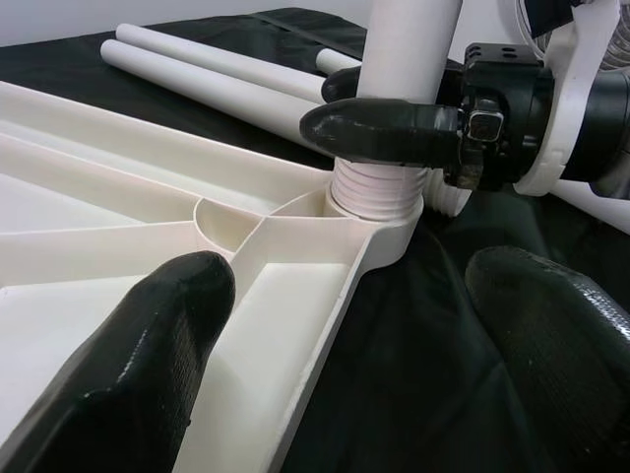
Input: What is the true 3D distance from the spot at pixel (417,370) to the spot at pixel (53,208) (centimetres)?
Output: Approximately 20.0 cm.
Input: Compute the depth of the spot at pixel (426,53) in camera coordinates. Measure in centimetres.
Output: Close to 16.1 cm.
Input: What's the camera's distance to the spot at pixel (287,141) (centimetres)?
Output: Its depth is about 30.8 cm.
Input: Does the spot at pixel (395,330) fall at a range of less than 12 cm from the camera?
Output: no
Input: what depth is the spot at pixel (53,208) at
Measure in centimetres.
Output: Roughly 20.9 cm.
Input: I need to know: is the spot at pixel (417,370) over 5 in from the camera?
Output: yes
